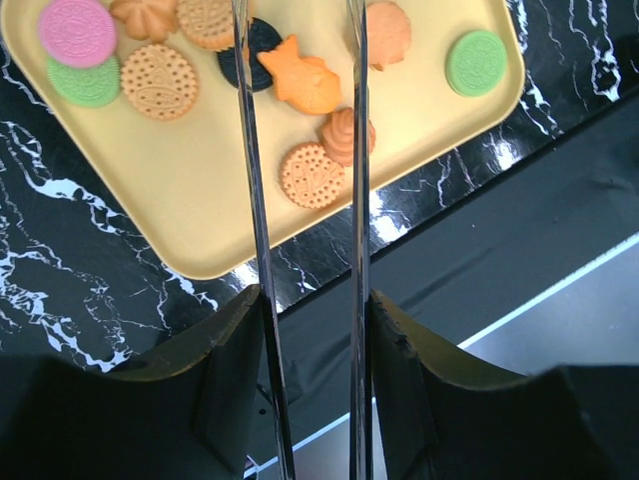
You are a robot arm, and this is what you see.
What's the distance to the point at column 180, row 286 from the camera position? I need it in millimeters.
~313mm.
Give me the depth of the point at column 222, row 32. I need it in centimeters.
~23.9cm.
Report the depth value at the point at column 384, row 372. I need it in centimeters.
~11.0cm.
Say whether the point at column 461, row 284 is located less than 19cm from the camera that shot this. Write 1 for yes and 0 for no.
0
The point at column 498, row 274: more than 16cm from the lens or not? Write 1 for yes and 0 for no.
1
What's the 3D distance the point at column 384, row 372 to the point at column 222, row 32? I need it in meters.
~0.225m.
